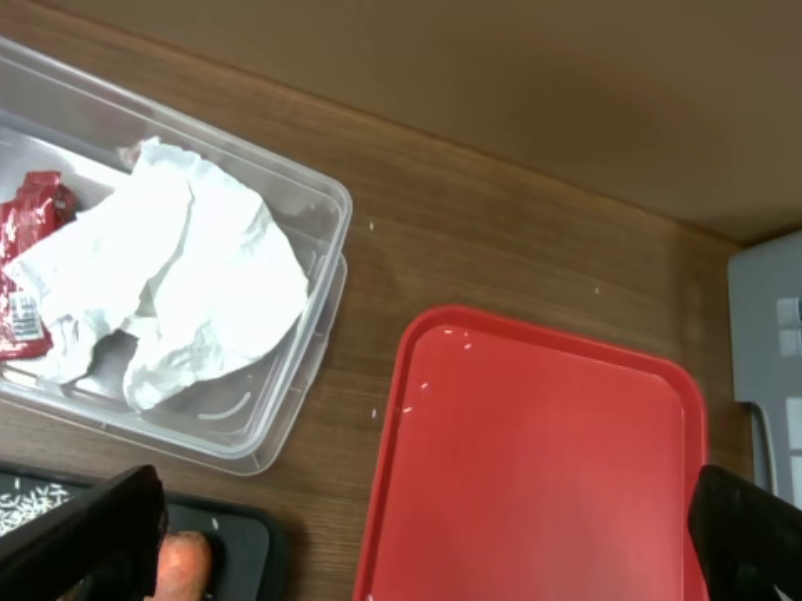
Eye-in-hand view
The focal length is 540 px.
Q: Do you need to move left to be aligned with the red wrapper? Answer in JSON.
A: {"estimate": true}
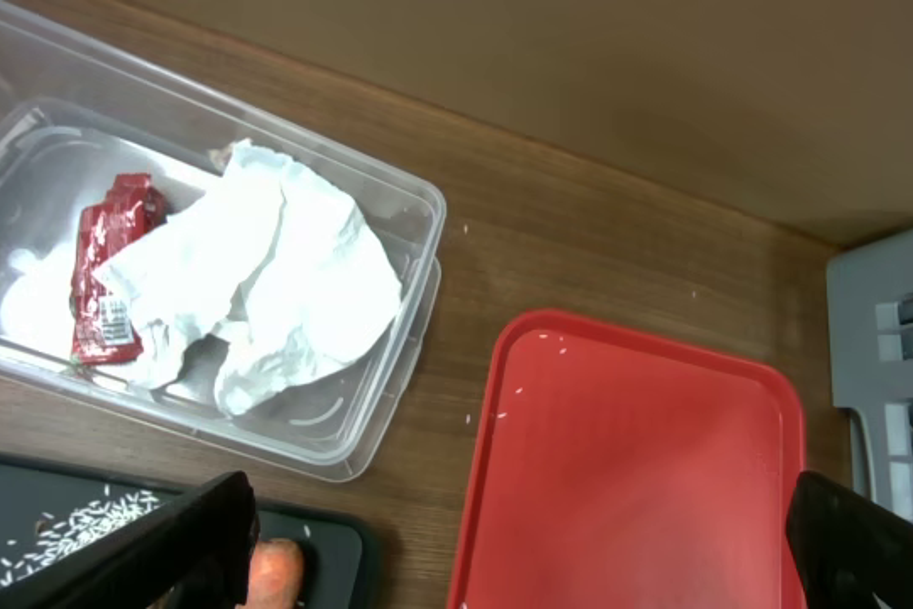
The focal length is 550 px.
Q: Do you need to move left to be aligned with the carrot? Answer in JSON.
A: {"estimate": true}
